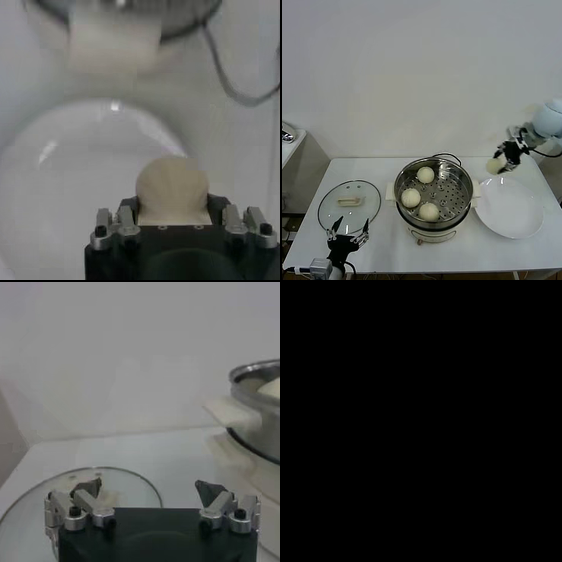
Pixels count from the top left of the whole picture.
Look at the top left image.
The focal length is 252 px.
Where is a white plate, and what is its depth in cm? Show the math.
Location: (56, 183)
Edge pixels: (7, 262), (131, 107)
Apparent span = √((131 - 7)² + (262 - 107)²) = 198 px
True span ≈ 29.4 cm
Distance = focal length × true span / apparent span = 252 × 29.4 / 198 = 37.4 cm
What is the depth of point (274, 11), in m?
0.529
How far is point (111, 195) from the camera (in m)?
0.415
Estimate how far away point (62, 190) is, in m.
0.391
